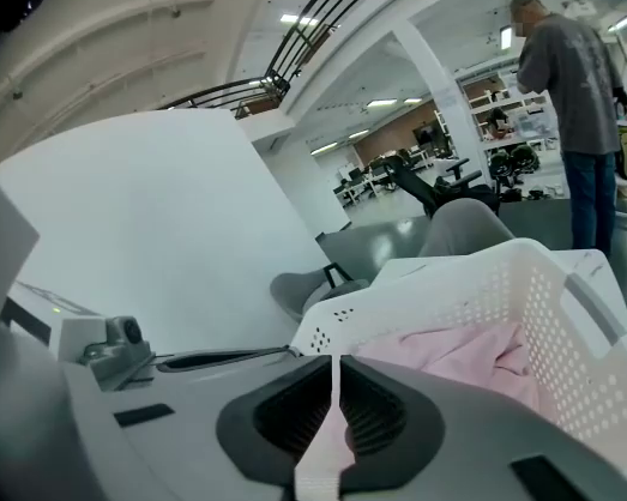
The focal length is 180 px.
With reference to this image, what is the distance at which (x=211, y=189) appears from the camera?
1156 mm

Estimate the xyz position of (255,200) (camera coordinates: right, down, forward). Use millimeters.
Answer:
(-424, -365, 1311)

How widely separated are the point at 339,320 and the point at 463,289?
0.208 m

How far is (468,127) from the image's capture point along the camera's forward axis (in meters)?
1.317

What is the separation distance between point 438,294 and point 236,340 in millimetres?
1343

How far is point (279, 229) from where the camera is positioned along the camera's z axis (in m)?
1.378

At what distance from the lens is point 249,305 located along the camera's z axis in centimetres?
122.5

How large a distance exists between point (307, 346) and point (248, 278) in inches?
41.73

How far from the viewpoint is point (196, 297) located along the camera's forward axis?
3.505 feet

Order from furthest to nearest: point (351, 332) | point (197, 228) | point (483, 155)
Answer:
point (483, 155)
point (197, 228)
point (351, 332)

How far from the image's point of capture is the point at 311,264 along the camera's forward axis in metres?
1.466

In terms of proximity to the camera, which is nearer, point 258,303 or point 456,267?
point 456,267

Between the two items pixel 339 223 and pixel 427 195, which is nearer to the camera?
pixel 427 195

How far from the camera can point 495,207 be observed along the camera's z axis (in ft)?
3.176

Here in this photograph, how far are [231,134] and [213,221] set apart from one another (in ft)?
2.275

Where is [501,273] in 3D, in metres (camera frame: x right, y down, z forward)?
(0.256, 0.027, 0.170)

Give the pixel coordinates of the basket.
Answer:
(580, 357)

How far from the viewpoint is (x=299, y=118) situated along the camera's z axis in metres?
2.998
